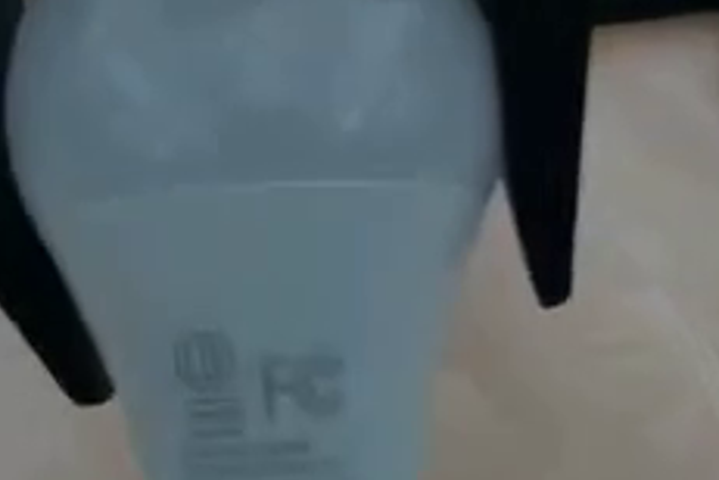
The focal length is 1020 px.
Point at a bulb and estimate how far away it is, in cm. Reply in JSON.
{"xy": [253, 98], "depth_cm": 10.1}
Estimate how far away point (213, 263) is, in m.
0.108
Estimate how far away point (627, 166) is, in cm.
44.9
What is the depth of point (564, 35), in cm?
11.9
